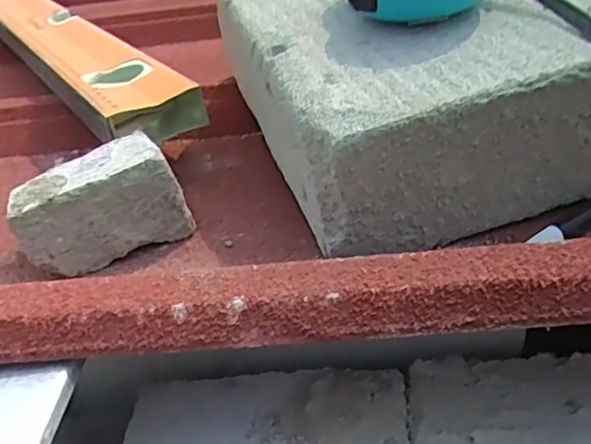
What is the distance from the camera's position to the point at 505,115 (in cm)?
25.2

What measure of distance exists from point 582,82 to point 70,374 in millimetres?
228

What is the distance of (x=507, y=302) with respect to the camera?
0.213 m

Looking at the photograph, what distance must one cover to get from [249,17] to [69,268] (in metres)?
0.161

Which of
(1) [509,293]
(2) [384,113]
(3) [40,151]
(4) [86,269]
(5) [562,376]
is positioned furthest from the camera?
(3) [40,151]

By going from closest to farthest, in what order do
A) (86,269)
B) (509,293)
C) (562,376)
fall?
1. (509,293)
2. (562,376)
3. (86,269)

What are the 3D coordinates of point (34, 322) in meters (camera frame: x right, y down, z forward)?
(-0.095, 0.037, 0.236)

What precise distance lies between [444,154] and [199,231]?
139mm

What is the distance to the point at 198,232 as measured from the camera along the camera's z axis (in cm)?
33.2

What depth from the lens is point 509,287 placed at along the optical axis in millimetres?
213

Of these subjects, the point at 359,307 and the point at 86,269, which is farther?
the point at 86,269

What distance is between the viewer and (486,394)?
0.886 feet

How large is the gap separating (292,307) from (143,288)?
5.8cm

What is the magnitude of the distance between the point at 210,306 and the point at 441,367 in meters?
0.118

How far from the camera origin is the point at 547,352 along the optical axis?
28.7cm

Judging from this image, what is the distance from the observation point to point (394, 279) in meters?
0.222

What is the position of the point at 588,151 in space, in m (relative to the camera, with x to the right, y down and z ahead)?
(0.131, -0.031, 0.278)

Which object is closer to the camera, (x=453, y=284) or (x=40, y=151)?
(x=453, y=284)

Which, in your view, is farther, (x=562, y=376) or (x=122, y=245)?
(x=122, y=245)

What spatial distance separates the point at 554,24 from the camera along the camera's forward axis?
0.920 feet

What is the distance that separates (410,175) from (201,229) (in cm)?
12.6

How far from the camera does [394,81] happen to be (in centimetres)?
26.4

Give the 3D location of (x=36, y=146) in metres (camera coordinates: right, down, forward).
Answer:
(-0.185, -0.054, 0.461)
